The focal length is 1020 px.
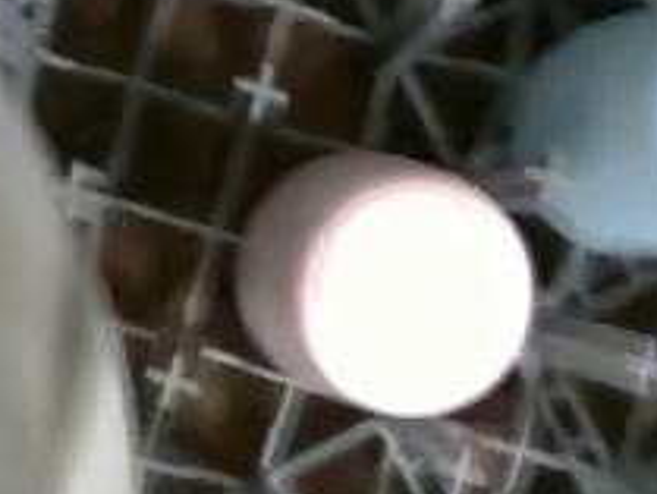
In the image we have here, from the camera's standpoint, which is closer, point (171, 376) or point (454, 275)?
point (454, 275)

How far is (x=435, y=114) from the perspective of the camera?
0.339 m

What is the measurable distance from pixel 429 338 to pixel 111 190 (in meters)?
0.131

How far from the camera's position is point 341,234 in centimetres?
23.8

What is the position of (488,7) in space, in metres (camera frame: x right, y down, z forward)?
(0.052, -0.079, 0.338)

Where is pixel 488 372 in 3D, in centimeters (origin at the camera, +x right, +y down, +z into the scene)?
(3.6, 2.9, 24.5)

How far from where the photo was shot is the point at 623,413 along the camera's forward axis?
0.351 meters

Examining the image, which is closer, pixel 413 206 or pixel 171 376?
pixel 413 206

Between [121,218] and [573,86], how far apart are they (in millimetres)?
146

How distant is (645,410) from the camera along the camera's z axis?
0.349 m

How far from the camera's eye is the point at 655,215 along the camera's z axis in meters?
0.273

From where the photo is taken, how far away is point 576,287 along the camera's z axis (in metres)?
0.342

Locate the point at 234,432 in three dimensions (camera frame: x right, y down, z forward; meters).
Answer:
(-0.032, 0.061, 0.339)

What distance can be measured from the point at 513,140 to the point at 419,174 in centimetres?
9.1

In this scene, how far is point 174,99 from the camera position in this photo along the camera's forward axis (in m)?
0.326

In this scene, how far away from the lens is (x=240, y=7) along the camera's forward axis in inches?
13.16

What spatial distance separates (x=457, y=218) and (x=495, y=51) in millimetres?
118

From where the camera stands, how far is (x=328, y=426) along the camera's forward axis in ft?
1.114

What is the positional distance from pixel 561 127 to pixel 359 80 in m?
0.076

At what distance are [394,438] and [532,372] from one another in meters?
0.049

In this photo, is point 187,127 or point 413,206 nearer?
point 413,206
